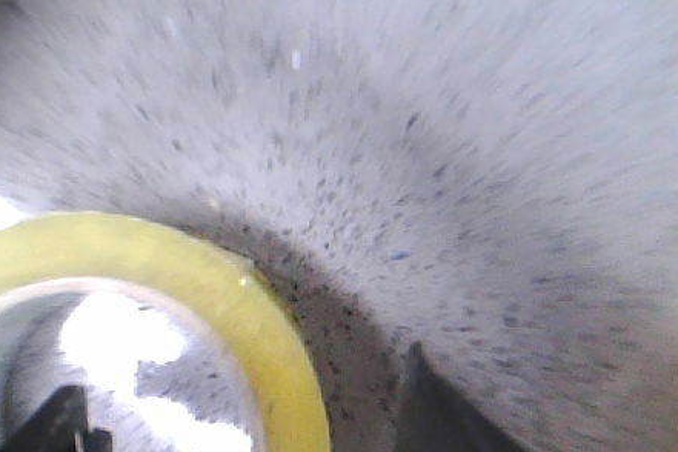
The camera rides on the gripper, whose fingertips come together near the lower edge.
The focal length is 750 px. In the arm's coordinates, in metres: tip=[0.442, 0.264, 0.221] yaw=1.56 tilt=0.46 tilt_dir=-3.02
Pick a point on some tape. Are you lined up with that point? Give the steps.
Tape: pixel (285, 386)
Where the gripper would land: (266, 394)
Offset right in the image ≈ 0.004 m
Offset up in the image ≈ 0.002 m
Image right, in the arm's axes = (cos(yaw), sin(yaw)) = (cos(1.56), sin(1.56)) = (0.011, 1.000)
Image up, in the arm's axes = (-sin(yaw), cos(yaw)) = (-1.000, 0.011)
Move = offset right × image right + offset up × image up = 0.004 × (0.011, 1.000) + 0.002 × (-1.000, 0.011) = (-0.002, 0.004) m
Goal = tip + move = (0.442, 0.264) + (-0.002, 0.004) = (0.440, 0.268) m
Distance to move = √((-0.002)² + 0.004²) = 0.004 m
Lined up (within 0.02 m)? 0.004 < 0.02, so yes
